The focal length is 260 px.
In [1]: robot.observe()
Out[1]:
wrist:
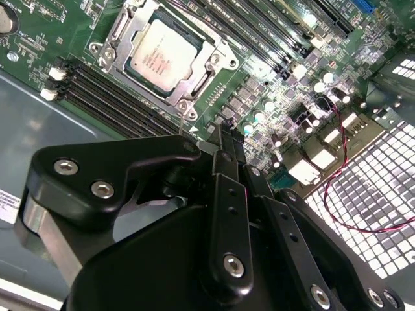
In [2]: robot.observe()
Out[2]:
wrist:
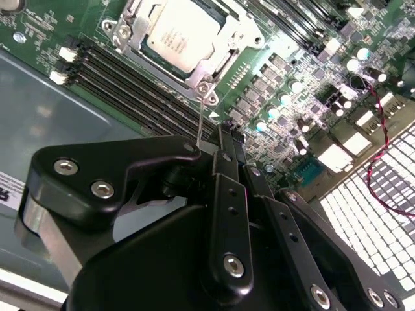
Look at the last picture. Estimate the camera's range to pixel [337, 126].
214 millimeters from the camera.
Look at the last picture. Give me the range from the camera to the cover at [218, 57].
Roughly 189 millimeters.
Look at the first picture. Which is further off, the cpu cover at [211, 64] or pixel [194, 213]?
The cpu cover at [211, 64] is the farther one.
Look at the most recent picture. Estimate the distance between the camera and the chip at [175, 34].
Looks like 180 millimeters.
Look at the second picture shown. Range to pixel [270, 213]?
Roughly 94 millimeters.
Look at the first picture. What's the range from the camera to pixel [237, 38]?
I'd estimate 193 millimeters.
